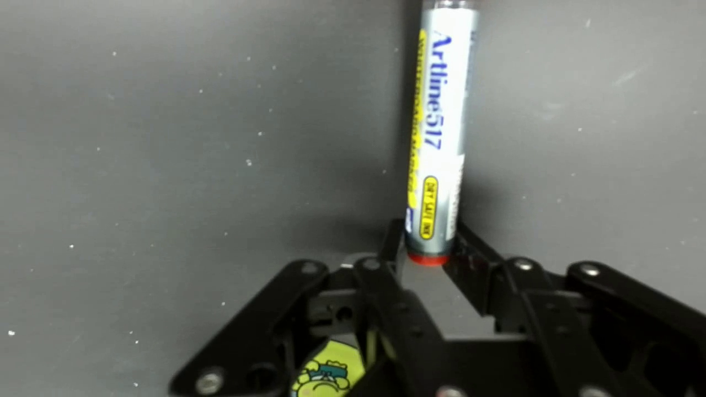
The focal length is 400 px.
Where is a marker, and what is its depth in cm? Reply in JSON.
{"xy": [439, 121], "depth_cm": 13.6}
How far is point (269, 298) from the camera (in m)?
0.11
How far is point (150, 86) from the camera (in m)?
0.15
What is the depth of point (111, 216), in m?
0.17
